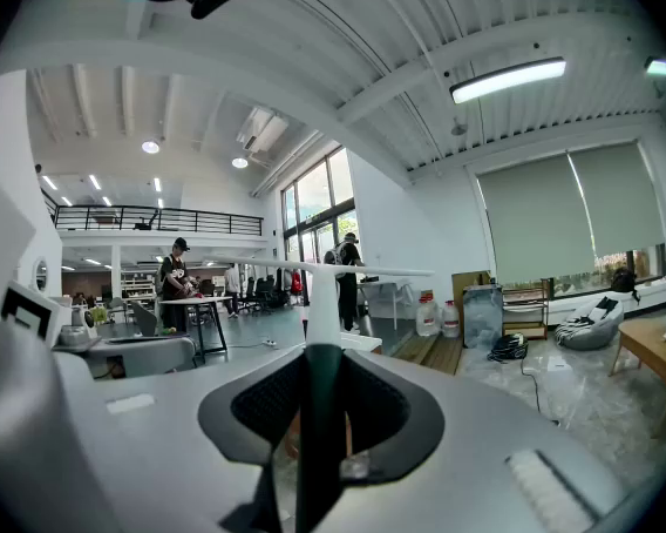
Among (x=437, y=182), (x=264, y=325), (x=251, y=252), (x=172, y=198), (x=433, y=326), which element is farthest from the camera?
(x=251, y=252)

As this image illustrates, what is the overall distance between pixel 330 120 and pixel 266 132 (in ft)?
12.839

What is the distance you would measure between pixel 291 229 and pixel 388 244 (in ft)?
12.037

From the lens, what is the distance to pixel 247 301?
4954 mm

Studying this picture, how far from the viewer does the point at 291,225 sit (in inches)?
233.45

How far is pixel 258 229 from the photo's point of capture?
6673mm

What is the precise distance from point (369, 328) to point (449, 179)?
2.758 meters

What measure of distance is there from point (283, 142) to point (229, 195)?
9.436 feet

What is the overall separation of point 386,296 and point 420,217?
1474 millimetres

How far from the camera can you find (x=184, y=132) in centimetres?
375.6

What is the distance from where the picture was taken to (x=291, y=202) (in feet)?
19.283

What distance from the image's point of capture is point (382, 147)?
2.073m

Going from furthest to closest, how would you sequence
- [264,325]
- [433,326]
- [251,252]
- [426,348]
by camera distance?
[251,252] > [264,325] > [433,326] > [426,348]

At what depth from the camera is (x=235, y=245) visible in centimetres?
589.2

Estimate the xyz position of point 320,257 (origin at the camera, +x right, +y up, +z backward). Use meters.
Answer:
(-0.350, 0.251, -5.022)

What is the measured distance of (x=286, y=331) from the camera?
289.0cm

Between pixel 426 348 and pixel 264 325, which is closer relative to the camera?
pixel 426 348

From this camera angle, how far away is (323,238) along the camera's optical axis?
4.934 m

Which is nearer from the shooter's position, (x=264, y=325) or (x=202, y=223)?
(x=264, y=325)

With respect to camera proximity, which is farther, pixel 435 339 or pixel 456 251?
pixel 456 251

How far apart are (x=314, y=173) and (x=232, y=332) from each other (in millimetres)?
4799

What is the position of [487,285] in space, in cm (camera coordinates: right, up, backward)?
(210.3, -27.4, -198.2)

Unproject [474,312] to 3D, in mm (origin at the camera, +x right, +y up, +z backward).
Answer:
(1812, -601, -1903)
